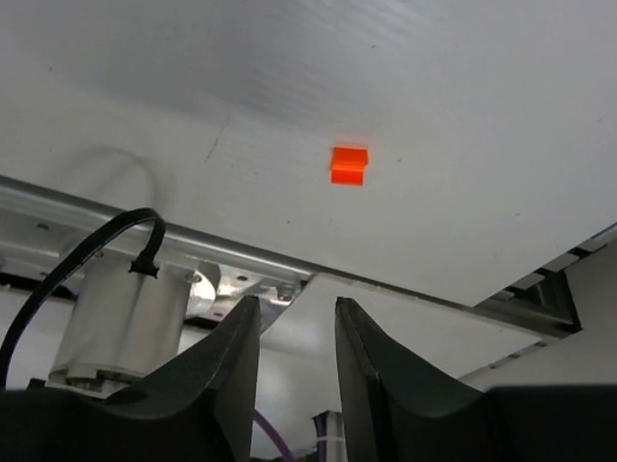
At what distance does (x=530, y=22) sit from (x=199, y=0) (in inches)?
4.61

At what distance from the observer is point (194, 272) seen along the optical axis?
27.9 centimetres

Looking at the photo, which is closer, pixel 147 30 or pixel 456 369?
pixel 147 30

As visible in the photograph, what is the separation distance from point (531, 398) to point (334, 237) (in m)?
0.25

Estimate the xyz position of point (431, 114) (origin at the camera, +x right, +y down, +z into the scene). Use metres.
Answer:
(0.053, -0.050, 0.201)

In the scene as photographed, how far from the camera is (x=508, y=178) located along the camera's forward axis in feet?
0.76

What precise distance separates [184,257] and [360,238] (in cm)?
10.6

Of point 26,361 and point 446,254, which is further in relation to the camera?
point 26,361

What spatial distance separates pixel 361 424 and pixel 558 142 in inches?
7.24

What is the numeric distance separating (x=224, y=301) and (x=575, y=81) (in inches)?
8.82

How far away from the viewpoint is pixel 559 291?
13.95 inches

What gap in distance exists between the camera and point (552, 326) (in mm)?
356

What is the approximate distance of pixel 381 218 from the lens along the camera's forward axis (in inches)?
10.29

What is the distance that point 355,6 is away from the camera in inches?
6.46

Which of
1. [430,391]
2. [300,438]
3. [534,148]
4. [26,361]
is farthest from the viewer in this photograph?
[300,438]

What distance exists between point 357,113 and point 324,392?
365mm

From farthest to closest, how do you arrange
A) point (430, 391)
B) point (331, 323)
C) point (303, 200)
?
point (331, 323) → point (303, 200) → point (430, 391)

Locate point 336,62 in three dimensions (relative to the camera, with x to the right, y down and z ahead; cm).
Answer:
(1.1, -6.5, 18.3)

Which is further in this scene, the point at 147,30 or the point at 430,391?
the point at 147,30

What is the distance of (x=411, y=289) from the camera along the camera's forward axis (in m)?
0.33

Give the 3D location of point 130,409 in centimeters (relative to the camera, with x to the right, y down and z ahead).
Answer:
(-1.5, 1.5, 3.9)

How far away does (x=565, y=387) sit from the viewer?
0.111 feet

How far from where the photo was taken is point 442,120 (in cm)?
20.4
